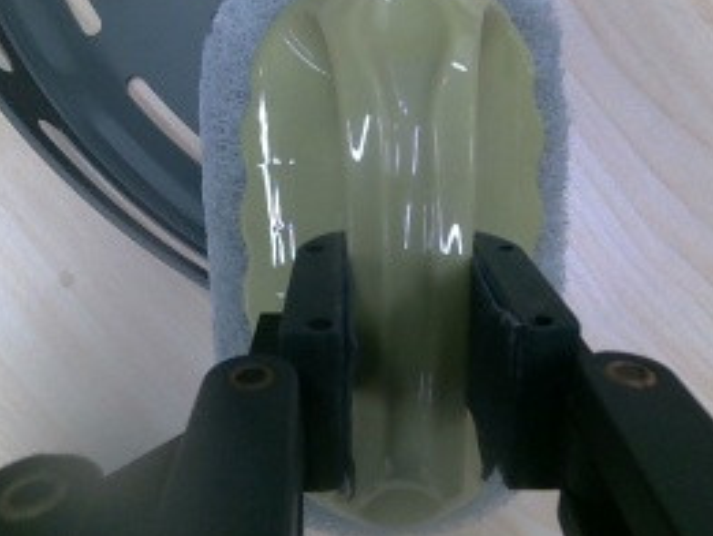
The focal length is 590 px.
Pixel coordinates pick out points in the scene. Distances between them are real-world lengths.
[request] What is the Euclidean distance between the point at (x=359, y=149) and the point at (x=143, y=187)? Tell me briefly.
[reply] Straight line: 0.154 m.
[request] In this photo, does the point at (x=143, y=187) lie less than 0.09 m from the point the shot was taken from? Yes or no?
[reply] no
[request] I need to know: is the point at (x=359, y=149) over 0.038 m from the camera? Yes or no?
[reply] yes
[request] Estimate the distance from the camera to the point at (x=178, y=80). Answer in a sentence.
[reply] I'd say 0.220 m.
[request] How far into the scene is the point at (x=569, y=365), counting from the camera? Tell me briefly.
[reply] 0.078 m or so.
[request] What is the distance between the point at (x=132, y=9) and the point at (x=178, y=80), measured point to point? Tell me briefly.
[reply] Approximately 0.031 m.
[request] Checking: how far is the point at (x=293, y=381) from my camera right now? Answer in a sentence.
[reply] The camera is 0.072 m from the point at (x=293, y=381).
